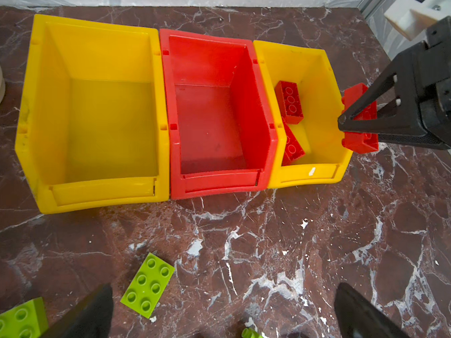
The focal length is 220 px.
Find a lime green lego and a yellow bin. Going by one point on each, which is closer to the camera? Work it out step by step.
Lime green lego: at (16, 327), depth ≈ 18.8 cm
Yellow bin: at (92, 135), depth ≈ 27.5 cm
Compare the depths: 18.8 < 27.5
Answer: lime green lego
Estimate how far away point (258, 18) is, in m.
0.44
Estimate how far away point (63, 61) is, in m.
0.26
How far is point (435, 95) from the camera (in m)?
0.17
